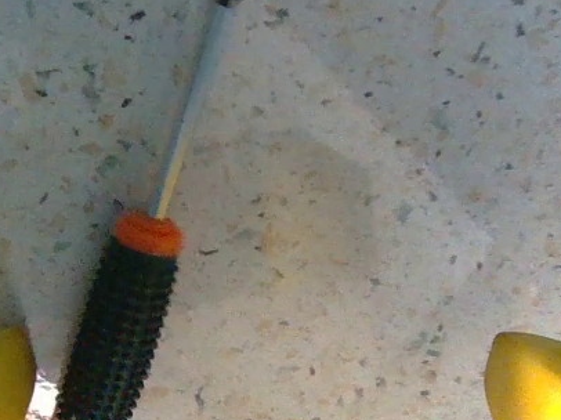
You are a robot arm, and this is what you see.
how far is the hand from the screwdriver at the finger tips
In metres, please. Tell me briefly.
0.024 m.

